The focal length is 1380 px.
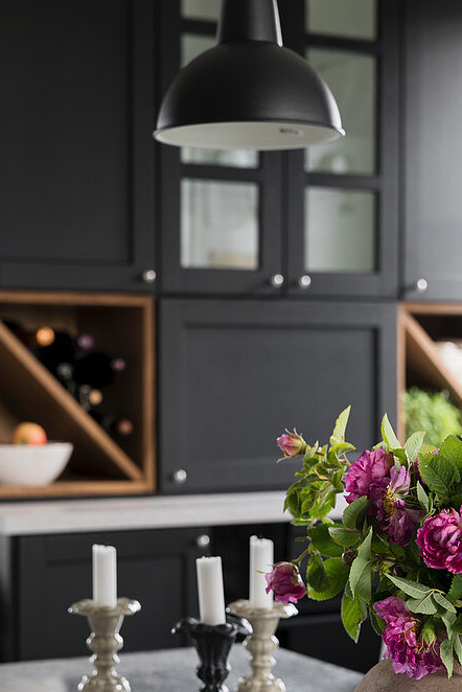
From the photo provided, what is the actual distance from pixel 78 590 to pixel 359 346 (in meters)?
1.10

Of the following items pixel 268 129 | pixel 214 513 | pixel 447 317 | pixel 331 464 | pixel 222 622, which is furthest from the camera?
pixel 447 317

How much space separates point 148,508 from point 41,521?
0.32 meters

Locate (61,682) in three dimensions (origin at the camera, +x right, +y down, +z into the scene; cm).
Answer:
(-27, 53, 214)

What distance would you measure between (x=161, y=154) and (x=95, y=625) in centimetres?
193

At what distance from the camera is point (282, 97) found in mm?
1819

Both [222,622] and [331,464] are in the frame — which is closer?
[331,464]

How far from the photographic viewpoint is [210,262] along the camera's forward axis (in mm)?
3532

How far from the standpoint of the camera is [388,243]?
3.81m

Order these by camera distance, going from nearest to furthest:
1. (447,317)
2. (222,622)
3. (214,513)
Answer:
(222,622), (214,513), (447,317)

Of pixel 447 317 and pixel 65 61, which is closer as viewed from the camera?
pixel 65 61

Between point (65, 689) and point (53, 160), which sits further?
point (53, 160)

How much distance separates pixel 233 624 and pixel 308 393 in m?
2.12

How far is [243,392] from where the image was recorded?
11.8 ft

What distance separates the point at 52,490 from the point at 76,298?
1.55ft

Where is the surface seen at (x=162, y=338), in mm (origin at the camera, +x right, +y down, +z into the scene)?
(-171, -19, 3456)

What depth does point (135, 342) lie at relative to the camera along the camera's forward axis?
11.6ft

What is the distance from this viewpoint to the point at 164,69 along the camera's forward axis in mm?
3490

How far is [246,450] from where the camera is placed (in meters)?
3.59

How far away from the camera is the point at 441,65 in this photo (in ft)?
12.9

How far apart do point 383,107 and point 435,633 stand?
9.17 feet

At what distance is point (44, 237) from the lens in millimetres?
3330

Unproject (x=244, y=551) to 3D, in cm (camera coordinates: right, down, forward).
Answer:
(3, 52, 347)
